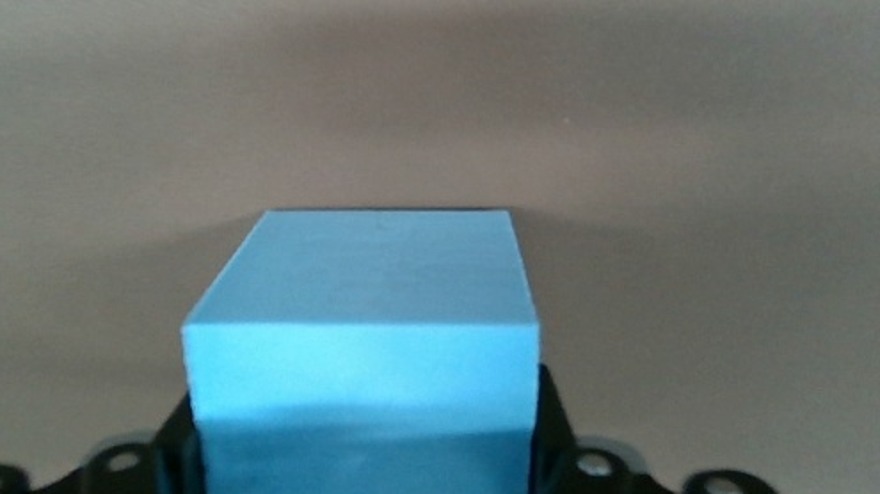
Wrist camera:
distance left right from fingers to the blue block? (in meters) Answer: left: 0.001 meters
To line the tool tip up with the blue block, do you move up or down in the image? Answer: up
